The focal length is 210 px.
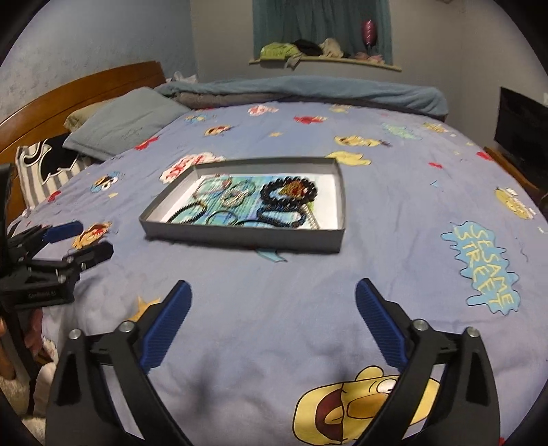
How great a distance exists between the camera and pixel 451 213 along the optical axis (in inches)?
9.80

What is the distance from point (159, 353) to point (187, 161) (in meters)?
0.514

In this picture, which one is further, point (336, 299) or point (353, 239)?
point (353, 239)

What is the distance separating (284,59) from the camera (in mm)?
1657

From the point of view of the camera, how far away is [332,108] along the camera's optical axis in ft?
2.864

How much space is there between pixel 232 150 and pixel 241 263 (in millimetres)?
382

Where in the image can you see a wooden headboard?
(79, 89)

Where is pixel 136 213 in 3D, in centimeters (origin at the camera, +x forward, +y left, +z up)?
(35.3, 26.5, 2.3)

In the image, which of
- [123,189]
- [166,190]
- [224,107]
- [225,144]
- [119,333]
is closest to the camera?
[119,333]

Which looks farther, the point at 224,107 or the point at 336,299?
the point at 224,107

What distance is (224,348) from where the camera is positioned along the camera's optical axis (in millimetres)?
158

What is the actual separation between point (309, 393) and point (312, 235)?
0.511 ft

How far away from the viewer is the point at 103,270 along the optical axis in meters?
0.238

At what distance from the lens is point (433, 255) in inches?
7.90

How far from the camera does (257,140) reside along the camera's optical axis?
0.569 m

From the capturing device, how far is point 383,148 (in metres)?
0.462

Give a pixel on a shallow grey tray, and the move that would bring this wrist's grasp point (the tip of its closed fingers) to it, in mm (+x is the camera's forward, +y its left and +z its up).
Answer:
[239, 236], offset (117, 38, 23)

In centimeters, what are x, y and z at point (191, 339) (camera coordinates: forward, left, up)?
(16.8, 7.5, -10.8)

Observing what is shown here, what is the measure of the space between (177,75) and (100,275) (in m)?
2.163
